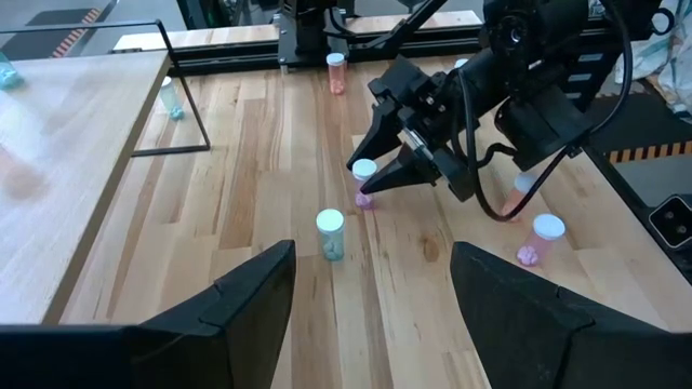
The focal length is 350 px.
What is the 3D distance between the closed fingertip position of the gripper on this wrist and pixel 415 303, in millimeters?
257

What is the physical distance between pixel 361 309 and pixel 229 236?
17.2cm

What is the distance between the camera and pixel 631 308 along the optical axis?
0.335 metres

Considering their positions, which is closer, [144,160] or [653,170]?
[144,160]

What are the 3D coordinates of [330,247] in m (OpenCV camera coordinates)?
(-0.019, 0.051, 0.358)

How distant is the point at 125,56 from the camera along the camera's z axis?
1.221 feet

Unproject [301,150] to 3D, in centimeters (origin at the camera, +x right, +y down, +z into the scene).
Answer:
(-6.6, -6.5, 48.6)

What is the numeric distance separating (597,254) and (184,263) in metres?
0.446

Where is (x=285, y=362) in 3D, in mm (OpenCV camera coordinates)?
(-56, 148, 314)

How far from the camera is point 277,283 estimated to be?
0.084 m

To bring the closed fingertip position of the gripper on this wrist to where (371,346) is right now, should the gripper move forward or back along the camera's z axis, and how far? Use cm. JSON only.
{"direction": "forward", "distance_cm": 21.1}

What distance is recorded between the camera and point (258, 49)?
63.7 cm

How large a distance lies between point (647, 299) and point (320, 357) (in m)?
0.322

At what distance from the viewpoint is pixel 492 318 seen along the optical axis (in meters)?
0.083

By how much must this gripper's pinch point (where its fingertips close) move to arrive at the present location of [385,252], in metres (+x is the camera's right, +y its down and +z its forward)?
(0.030, 0.040, 0.272)

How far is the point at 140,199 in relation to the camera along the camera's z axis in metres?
0.437

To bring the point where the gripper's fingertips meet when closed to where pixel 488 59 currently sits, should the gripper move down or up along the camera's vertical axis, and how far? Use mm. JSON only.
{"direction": "up", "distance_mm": 141}

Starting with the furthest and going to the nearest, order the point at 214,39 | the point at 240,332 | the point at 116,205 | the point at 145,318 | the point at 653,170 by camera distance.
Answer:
the point at 653,170 → the point at 214,39 → the point at 116,205 → the point at 145,318 → the point at 240,332

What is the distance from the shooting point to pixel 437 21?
703 millimetres

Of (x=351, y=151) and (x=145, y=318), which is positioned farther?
(x=351, y=151)

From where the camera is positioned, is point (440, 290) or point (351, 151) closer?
point (440, 290)

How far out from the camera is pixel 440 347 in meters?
0.319

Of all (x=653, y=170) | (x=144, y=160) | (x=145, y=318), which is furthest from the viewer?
(x=653, y=170)

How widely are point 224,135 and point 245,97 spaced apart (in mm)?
93

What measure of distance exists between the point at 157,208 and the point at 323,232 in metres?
0.232

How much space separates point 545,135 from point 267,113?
386 mm

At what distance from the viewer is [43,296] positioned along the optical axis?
0.201 metres
